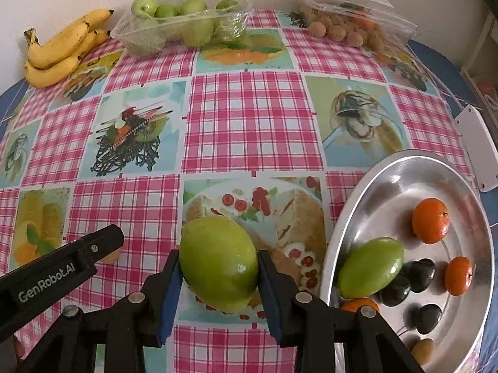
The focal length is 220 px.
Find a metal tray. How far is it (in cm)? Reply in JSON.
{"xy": [396, 175], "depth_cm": 14.0}
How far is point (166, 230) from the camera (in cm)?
17.5
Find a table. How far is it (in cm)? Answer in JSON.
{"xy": [243, 124], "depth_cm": 19.7}
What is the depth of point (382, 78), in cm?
19.5
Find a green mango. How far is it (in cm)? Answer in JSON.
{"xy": [218, 263], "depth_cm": 9.4}
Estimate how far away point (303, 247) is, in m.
0.156
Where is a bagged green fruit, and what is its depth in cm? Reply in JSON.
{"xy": [181, 23], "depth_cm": 19.7}
